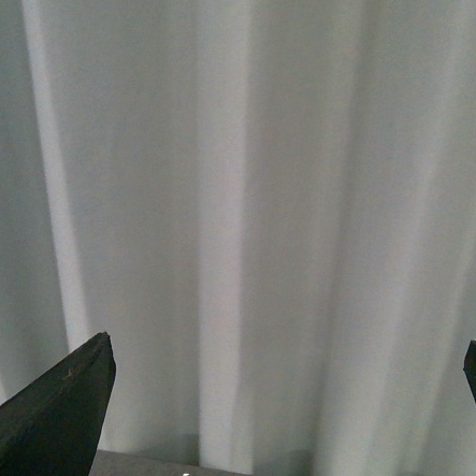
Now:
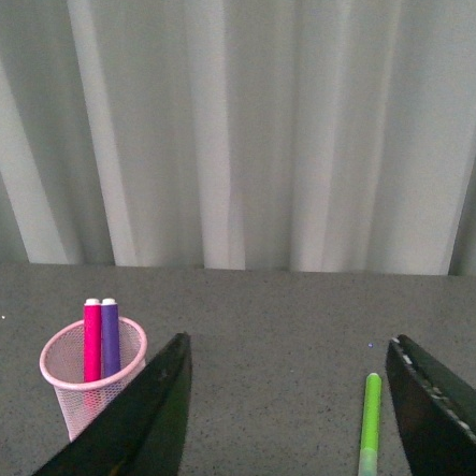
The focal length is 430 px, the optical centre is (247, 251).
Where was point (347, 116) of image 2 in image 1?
[411, 302]
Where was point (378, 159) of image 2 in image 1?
[449, 349]
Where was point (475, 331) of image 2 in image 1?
out of view
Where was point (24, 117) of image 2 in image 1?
out of view
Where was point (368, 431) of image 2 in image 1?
out of view
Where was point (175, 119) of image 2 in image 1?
[173, 274]
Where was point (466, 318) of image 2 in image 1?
out of view
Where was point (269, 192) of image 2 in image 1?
[292, 375]
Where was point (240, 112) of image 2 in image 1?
[258, 283]
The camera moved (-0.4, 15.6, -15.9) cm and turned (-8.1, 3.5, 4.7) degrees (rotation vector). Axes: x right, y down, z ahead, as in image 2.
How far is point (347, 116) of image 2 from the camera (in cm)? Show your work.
Match in image 1: (411, 302)
Lens distortion: small
With the camera's turn undone = (411, 302) rotated by (8.1, -3.5, -4.7) degrees = (382, 228)
Disparity in y = 228 - 116 = 112 px
Pixels from centre = 228 - 251 = -23 px
Depth = (focal length × move down - pixels from centre × move ahead) / disparity = (430 × 15.6 - (-23) × (-15.9)) / 112 = (6708 - 365.7) / 112 = 6342.3 / 112 = 56.6 cm
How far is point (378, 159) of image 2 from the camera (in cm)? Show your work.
Match in image 1: (449, 349)
Lens distortion: small
With the camera's turn undone = (449, 349) rotated by (8.1, -3.5, -4.7) degrees = (419, 270)
Disparity in y = 270 - 159 = 111 px
Pixels from centre = 270 - 251 = 19 px
Depth = (focal length × move down - pixels from centre × move ahead) / disparity = (430 × 15.6 - 19 × (-15.9)) / 111 = (6708 - (-302.1)) / 111 = 7010.1 / 111 = 63.2 cm
